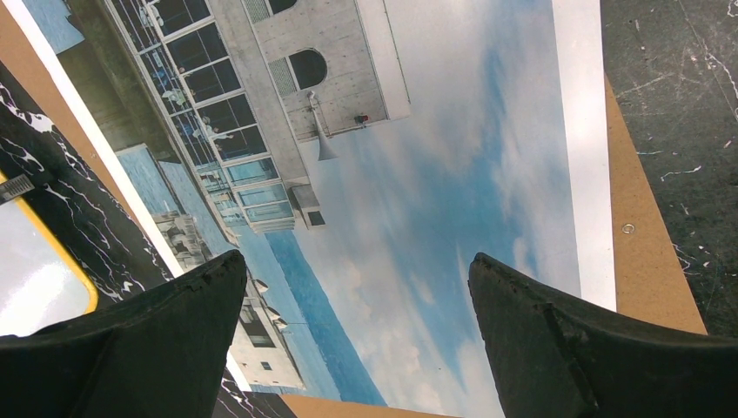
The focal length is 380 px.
Give the horizontal offset in the image from the fingertips to the pane @ (270, 193). (in m)
Left 0.052 meters.

Forward gap along the gripper's axis between gripper tips and the pane @ (270, 193)? (in m)
0.070 meters.

